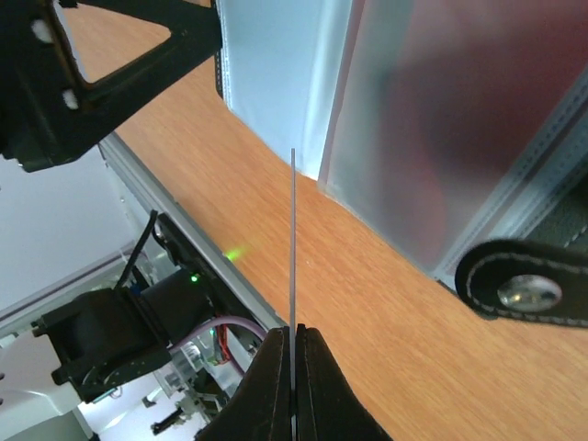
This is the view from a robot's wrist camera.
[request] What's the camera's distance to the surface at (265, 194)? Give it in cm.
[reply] 20.5 centimeters
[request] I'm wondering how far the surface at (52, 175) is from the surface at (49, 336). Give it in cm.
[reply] 32.1 centimeters
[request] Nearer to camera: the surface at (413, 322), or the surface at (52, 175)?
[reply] the surface at (413, 322)
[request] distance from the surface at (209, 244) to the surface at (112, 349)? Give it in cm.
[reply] 12.2 centimeters
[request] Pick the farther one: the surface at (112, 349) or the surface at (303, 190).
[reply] the surface at (112, 349)
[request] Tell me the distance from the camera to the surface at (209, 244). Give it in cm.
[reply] 35.6 centimeters
